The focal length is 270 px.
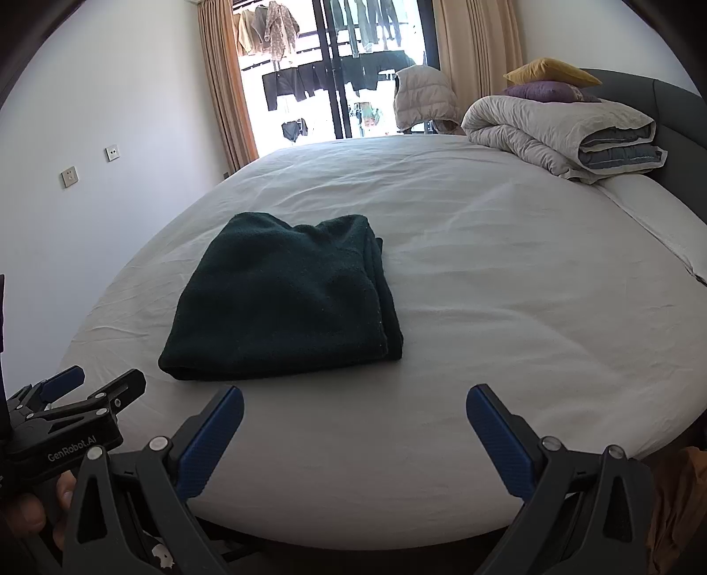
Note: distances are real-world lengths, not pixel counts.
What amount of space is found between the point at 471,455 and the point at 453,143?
139.8 cm

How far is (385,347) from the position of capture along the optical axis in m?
0.207

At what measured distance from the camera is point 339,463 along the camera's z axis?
171 mm

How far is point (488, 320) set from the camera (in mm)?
254

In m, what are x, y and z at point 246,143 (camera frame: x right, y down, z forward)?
(-0.977, -1.489, 2.000)

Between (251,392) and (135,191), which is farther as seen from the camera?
(135,191)

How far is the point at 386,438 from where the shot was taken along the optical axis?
0.598 ft

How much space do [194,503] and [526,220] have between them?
62.6cm

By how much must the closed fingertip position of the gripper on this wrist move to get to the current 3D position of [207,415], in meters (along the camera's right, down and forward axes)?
(-0.053, 0.002, -0.048)

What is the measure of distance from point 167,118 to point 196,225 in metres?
1.595

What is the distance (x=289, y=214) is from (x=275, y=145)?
3445 millimetres

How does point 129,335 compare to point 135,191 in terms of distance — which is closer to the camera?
point 129,335

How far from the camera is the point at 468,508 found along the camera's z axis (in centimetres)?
13.1

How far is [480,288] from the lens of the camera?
29.4cm

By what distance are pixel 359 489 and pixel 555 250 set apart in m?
0.428

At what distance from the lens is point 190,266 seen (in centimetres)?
40.9

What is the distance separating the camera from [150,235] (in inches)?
49.45

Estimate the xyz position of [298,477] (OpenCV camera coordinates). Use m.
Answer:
(-0.040, 0.122, 0.165)

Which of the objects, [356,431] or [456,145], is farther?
[456,145]

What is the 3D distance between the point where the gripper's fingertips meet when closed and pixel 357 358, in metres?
0.083

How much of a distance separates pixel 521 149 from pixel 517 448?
4.146ft

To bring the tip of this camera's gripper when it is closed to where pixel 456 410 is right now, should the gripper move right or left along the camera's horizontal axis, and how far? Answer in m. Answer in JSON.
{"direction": "right", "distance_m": 0.079}

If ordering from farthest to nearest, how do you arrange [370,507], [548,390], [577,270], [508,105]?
[508,105] → [577,270] → [548,390] → [370,507]

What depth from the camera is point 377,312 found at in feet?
0.714

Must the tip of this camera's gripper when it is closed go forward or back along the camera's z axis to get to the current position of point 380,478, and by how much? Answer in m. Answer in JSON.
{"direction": "forward", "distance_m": 0.030}

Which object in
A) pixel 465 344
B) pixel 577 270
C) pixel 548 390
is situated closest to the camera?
pixel 548 390

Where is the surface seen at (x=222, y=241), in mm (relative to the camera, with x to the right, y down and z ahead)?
(-176, -87, 326)
